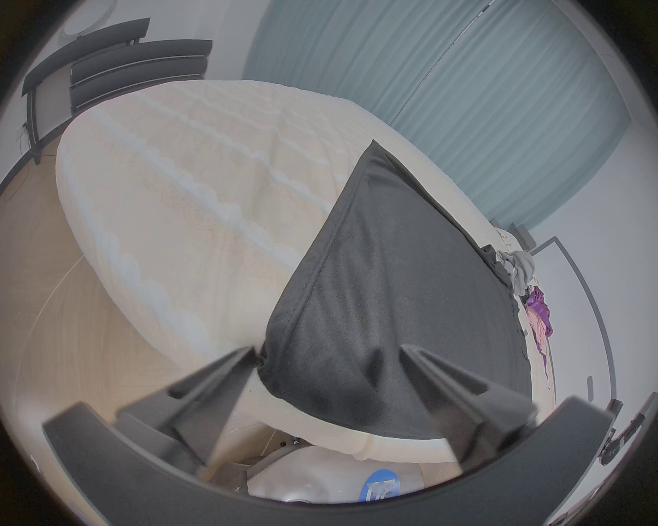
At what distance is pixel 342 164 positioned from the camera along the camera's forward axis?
24.2 cm

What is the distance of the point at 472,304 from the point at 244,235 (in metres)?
0.308

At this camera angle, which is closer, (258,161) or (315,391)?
(315,391)

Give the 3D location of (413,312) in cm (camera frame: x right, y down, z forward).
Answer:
(7.8, 4.5, 15.1)

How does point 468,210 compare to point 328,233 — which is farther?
point 468,210

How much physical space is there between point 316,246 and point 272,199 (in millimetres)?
58

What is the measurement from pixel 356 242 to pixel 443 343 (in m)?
0.139

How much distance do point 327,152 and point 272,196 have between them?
15.0cm

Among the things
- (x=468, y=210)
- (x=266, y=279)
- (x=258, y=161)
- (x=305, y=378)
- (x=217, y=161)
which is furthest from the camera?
(x=468, y=210)

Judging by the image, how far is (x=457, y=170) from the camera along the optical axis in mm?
1222

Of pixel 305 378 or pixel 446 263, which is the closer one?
pixel 305 378

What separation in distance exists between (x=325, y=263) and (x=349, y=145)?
292 millimetres

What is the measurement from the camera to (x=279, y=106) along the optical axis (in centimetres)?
28.3

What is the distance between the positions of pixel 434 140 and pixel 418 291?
1618 millimetres

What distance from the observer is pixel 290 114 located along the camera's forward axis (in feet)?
0.922

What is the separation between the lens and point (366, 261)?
154 mm

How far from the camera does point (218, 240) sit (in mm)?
106

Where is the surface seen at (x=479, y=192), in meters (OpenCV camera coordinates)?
(1.373, -0.646, 1.254)

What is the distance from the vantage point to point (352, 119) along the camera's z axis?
502 millimetres

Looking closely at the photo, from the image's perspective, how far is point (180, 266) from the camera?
0.089 m

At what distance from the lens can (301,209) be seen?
157mm

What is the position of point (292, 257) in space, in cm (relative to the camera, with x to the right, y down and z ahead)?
(-2.6, -0.4, 12.8)

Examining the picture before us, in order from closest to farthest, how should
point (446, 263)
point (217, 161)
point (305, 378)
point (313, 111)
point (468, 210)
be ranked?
1. point (305, 378)
2. point (217, 161)
3. point (446, 263)
4. point (313, 111)
5. point (468, 210)
